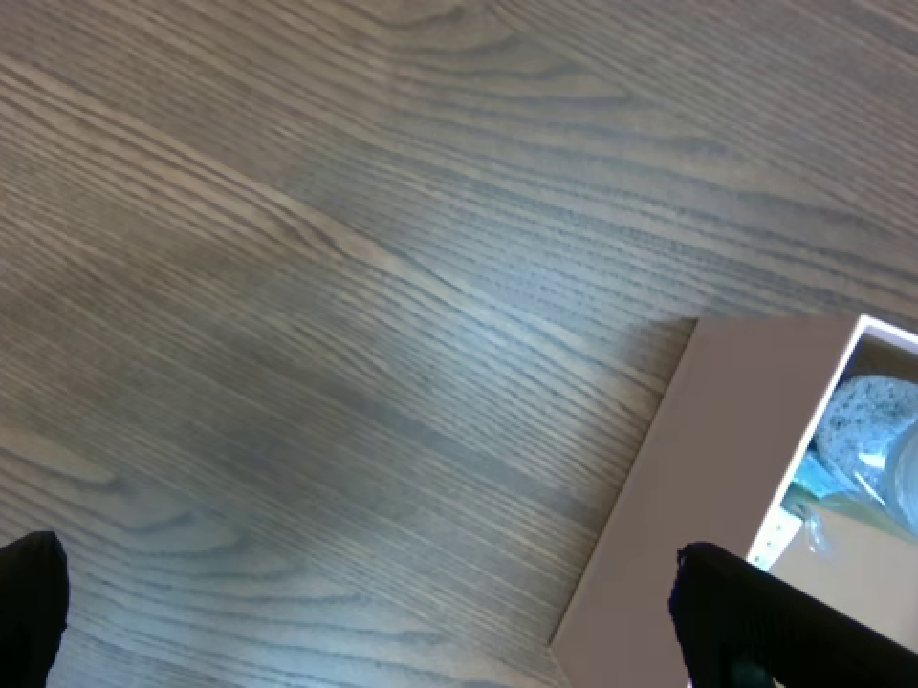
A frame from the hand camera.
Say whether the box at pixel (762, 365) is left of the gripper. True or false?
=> false
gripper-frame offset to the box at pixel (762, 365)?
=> right 155 millimetres; down 43 millimetres; forward 148 millimetres
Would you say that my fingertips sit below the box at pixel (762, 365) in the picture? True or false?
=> true
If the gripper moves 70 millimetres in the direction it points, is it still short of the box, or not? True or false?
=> true
